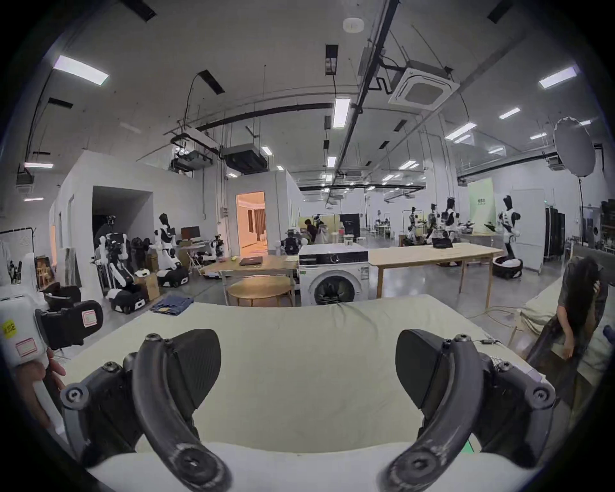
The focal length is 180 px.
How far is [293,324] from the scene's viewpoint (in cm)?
89.5

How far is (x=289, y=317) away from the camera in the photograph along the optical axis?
979mm

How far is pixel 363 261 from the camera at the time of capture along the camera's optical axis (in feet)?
4.754

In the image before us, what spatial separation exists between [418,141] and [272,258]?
7.701 meters

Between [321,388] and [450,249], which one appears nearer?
[321,388]

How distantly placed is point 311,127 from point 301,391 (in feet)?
26.612

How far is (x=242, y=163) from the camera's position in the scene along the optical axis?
515.5 centimetres

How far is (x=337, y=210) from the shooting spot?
312.25 inches

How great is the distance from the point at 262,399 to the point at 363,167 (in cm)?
931.2

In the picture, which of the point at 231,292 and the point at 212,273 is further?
the point at 212,273

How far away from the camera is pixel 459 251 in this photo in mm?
1562

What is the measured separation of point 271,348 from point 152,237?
5046 mm

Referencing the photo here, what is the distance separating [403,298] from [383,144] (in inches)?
366.80

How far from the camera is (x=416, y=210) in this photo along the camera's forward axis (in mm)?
5990

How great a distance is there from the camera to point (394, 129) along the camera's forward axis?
6.432 meters

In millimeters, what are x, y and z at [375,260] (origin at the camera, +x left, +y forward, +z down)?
(-601, 1528, 125)

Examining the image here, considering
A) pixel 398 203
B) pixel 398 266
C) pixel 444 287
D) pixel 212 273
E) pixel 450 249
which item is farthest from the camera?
pixel 398 203

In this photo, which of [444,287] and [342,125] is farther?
[342,125]

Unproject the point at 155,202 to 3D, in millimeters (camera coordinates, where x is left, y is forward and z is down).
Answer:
(4138, 3742, -1193)

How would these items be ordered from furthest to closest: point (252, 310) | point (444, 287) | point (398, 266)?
point (444, 287) → point (398, 266) → point (252, 310)

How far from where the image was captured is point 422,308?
0.881 m

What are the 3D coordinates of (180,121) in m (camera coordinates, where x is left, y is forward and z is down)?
(3.534, 3.456, -3.480)

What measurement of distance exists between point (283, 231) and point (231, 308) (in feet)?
17.716
